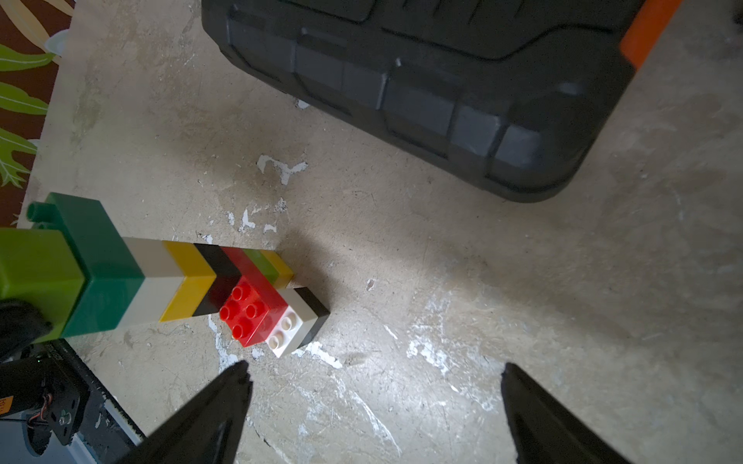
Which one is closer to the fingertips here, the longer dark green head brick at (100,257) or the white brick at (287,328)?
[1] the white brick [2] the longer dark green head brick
[1]

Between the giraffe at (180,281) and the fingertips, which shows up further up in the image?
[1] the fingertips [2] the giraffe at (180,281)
[2]

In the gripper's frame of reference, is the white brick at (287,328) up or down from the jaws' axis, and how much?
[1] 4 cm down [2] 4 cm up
[1]

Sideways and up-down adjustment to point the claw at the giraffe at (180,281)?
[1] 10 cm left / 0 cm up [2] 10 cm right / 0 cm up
[1]

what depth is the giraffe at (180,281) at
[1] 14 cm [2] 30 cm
[1]

